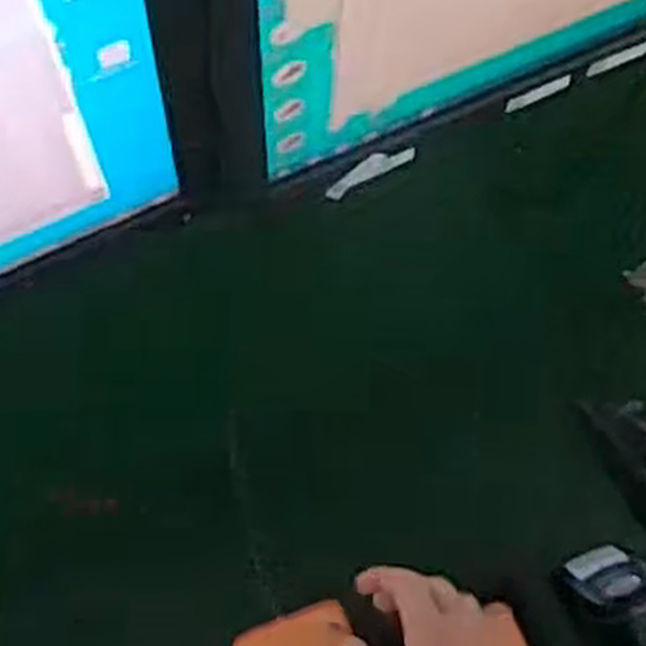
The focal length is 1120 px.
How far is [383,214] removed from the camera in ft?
2.569

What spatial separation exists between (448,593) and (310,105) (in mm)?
348

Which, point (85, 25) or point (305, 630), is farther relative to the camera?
point (305, 630)

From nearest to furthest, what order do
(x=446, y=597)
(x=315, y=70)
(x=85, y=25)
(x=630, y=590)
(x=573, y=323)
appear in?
(x=85, y=25)
(x=315, y=70)
(x=446, y=597)
(x=630, y=590)
(x=573, y=323)

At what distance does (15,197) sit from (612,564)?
21.65 inches

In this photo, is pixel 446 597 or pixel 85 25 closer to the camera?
pixel 85 25

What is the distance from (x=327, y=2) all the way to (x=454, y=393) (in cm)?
49.7

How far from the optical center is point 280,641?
0.711m

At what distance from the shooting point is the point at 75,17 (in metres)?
0.303

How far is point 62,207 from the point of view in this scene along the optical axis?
41.6 cm

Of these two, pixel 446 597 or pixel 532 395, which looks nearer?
pixel 446 597

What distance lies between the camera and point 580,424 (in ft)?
2.792

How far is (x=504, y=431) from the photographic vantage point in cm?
82.7

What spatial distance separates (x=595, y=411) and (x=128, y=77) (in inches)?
23.31

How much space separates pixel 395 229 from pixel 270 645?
29.5cm

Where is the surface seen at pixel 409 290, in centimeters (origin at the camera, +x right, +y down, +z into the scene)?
(6.2, -2.3, 80.1)

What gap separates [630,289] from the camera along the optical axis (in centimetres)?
90.7

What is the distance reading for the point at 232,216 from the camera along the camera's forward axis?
2.475ft

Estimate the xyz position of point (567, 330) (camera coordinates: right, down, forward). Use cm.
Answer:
(18.4, 0.6, 84.0)

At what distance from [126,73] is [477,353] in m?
0.512

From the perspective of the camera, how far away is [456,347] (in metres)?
0.814

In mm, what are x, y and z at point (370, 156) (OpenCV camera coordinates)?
(20, -69, 466)

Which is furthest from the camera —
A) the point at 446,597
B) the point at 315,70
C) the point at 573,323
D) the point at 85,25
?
the point at 573,323
